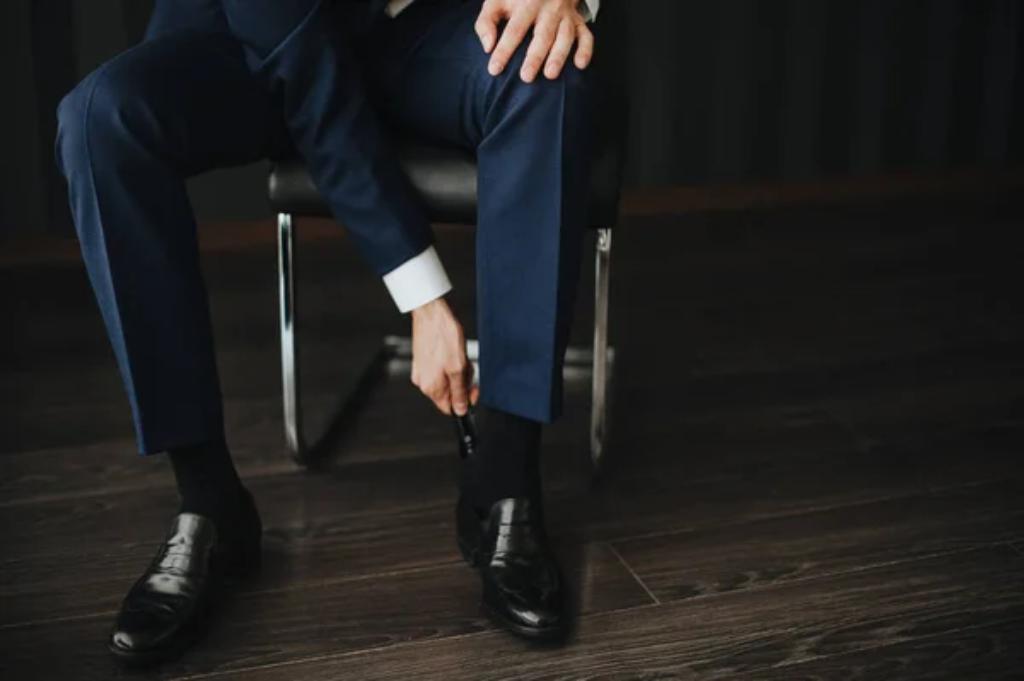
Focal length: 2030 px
Camera-to-white shirt cuff at <417, 280> range?
A. 2.4 metres B. 1.4 metres
Answer: A
How far off is the white shirt cuff at <417, 280> from the black leather chair seat at <458, 178>? No need to be exact.
Answer: 0.2 metres
Tell me the distance from the viewpoint to the black sock at <504, 459>.
A. 2.5 metres B. 4.0 metres
Answer: A
Could you estimate how far the chair is from the camera?
A. 5.1 metres B. 2.6 metres
Answer: B
How much distance separates the camera from the black leather chair seat?
A. 2.6 metres B. 1.5 metres
Answer: A
Let me know the depth of the surface at <345, 570>.
A. 2.5 metres B. 1.2 metres
Answer: A
What's the camera's distance to the black leather shoe at <181, 587>?
A. 2.4 metres B. 4.7 metres
Answer: A
For this image, determine the depth of the surface at <548, 137>.
A. 2.3 metres B. 4.8 metres
Answer: A
